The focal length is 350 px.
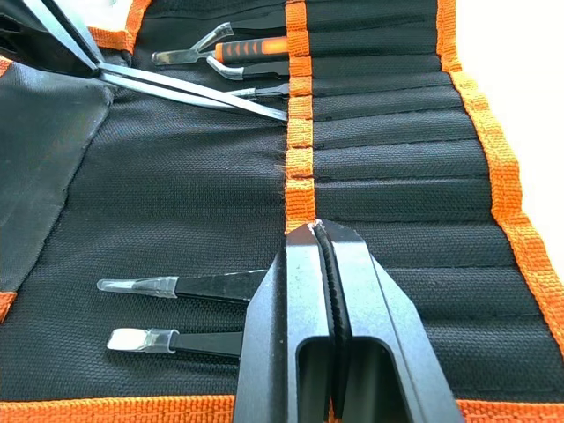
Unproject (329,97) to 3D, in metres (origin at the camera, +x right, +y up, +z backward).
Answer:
(0.021, 0.049, -0.151)

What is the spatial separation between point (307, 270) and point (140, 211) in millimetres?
80

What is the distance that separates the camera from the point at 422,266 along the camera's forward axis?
0.106 metres

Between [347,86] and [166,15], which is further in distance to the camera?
[166,15]

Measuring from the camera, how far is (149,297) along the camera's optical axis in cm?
10.8

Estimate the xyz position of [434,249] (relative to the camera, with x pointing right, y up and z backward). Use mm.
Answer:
(49, -13, -110)

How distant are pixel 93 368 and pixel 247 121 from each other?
0.106 m

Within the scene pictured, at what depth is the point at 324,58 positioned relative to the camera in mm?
162

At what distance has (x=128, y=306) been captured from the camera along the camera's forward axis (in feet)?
0.354

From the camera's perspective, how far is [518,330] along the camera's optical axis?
9.3cm

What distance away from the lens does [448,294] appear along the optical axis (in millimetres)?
99

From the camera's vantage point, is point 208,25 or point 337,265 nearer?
point 337,265

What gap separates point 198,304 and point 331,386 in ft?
0.181

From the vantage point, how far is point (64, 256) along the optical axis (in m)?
0.120

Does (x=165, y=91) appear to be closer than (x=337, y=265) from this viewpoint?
No

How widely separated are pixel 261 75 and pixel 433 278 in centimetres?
11.6

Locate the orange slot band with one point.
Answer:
[300, 167]

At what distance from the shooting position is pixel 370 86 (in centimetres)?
15.2
